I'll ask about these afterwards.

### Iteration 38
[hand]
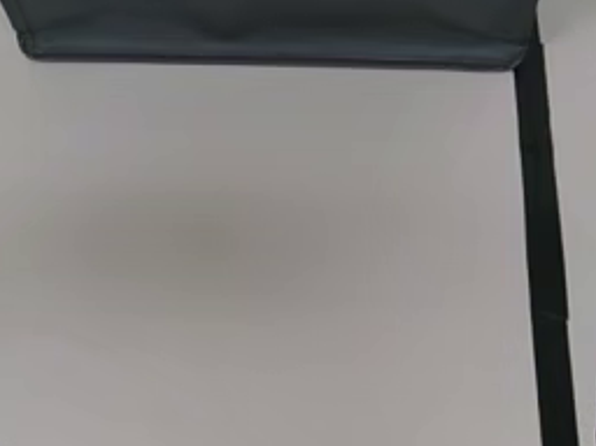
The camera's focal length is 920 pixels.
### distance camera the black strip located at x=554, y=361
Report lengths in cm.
45.0 centimetres

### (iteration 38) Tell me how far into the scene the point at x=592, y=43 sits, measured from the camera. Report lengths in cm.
54.4 centimetres

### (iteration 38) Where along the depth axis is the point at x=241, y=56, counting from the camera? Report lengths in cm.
54.0 centimetres


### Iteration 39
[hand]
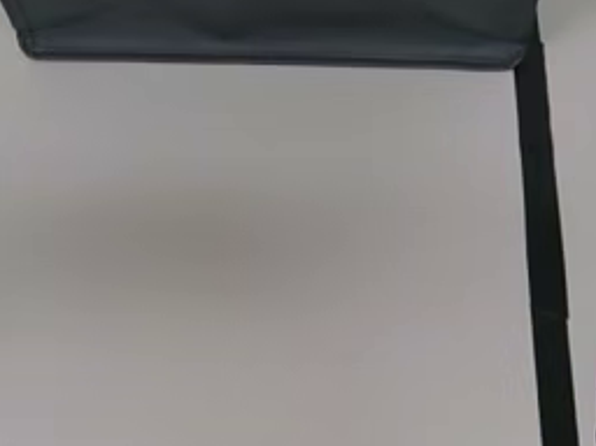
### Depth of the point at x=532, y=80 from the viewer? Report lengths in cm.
53.3 centimetres

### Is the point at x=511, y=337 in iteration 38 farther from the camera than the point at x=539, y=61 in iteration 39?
No

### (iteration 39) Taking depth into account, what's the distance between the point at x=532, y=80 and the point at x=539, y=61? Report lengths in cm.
1.4 centimetres

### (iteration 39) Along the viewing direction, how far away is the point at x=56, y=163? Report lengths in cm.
51.7 centimetres

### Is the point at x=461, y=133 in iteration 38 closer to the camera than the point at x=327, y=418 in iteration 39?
No

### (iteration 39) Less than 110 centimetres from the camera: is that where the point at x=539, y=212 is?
Yes

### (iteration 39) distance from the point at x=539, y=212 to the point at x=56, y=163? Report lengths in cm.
26.5 centimetres

